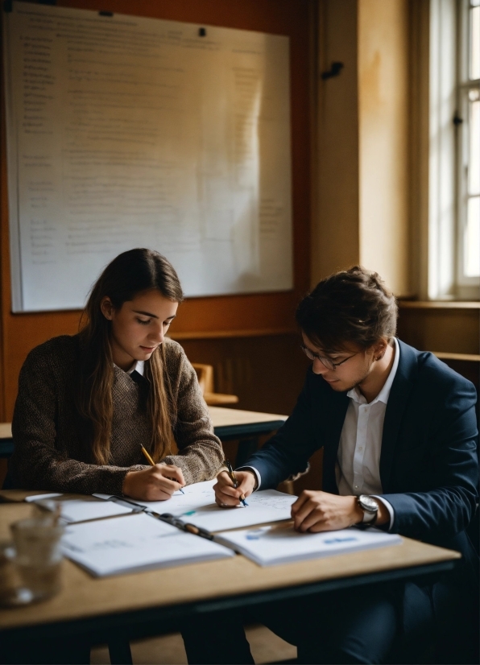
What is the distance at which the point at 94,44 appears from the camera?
3.83 m

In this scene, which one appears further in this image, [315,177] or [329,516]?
[315,177]

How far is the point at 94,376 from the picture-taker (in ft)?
6.73

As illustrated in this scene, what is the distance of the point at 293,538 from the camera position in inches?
54.7

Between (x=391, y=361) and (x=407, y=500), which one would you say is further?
(x=391, y=361)

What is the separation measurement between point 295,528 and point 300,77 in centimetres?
352

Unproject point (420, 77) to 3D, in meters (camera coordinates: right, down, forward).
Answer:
(0.94, -1.33, 4.06)

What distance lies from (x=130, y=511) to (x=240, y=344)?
9.01 feet

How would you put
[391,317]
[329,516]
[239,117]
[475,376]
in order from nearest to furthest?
[329,516], [391,317], [475,376], [239,117]

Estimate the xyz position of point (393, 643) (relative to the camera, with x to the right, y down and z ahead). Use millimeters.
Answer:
(288, 585, 1460)

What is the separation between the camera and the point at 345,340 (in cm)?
170

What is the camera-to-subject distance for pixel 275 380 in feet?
14.6

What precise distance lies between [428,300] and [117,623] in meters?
3.28

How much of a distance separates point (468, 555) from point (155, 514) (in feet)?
2.21

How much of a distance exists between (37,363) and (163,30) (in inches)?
101

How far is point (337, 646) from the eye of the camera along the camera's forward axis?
54.1 inches

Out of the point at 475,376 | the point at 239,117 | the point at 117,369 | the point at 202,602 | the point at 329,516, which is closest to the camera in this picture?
the point at 202,602

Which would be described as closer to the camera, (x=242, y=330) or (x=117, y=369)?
(x=117, y=369)

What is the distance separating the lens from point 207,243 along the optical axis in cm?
418

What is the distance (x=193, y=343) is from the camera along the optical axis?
4191 mm

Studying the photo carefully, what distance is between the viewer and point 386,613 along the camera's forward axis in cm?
145

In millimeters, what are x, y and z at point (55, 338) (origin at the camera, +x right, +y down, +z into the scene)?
(-506, 17, 2127)

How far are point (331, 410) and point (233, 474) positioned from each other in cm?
31
